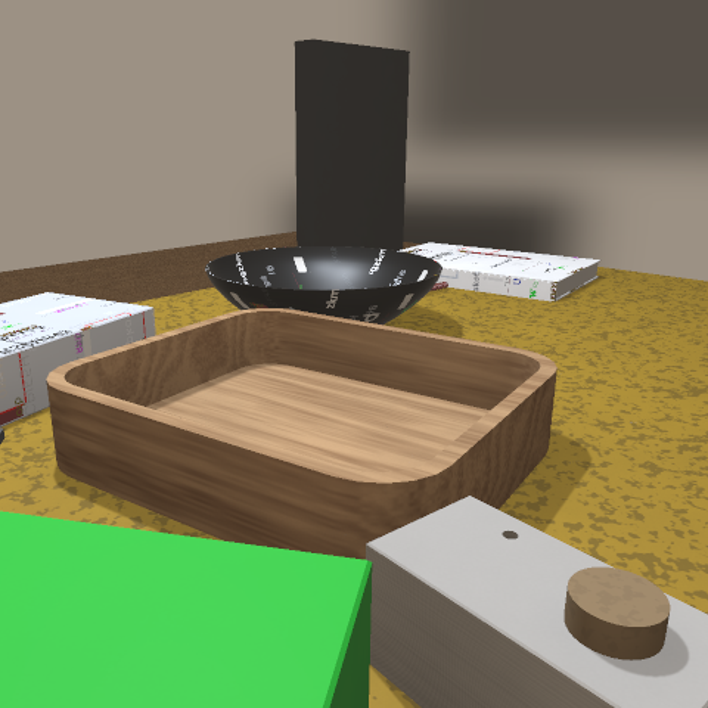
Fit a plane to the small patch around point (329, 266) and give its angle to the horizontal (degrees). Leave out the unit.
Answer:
50
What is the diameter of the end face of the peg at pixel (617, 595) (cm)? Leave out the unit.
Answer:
2.0
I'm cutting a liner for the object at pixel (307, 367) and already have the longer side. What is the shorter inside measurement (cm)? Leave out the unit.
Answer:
14.5
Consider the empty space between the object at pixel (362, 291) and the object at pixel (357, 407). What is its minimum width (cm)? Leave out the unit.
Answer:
2.1
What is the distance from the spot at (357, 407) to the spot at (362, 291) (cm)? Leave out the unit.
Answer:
10.3
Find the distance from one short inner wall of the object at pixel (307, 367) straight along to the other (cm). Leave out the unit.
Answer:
17.1
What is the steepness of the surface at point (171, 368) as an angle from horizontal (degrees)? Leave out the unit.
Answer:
90
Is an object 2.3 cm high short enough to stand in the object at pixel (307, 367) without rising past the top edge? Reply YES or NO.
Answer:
YES.
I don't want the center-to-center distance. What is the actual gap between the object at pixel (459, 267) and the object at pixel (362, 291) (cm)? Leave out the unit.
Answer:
9.7
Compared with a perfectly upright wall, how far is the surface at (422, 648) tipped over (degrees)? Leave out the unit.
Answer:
0
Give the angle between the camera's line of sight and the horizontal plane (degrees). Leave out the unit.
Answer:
18
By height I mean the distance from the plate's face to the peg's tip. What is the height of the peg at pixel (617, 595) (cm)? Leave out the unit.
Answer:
0.8
